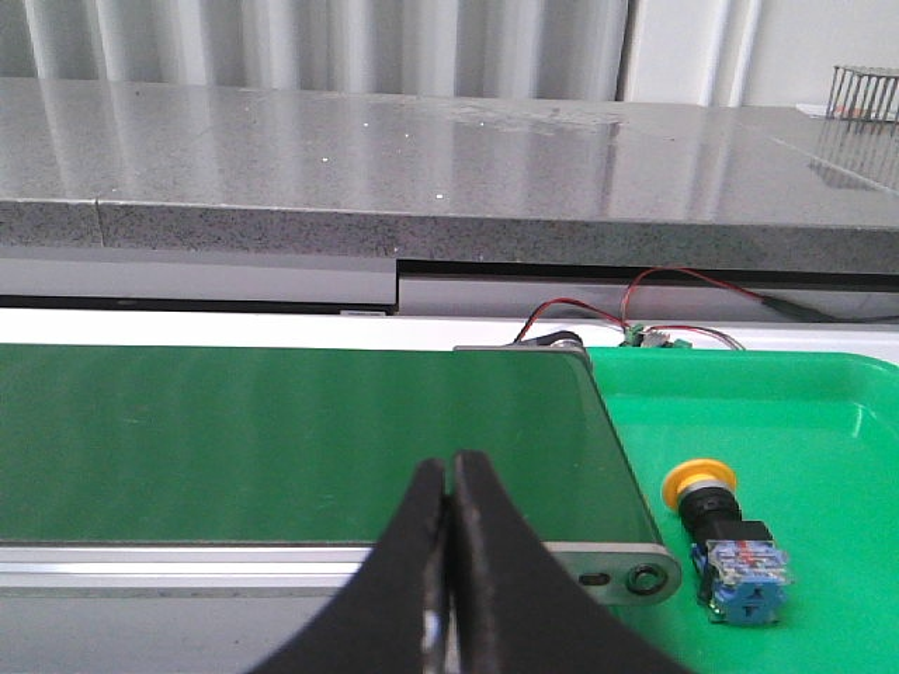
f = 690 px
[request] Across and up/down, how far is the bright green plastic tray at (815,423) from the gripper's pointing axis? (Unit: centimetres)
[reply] 22.8 cm to the right, 14.0 cm down
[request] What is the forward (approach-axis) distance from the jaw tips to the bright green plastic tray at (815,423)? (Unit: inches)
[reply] about 11.0 in
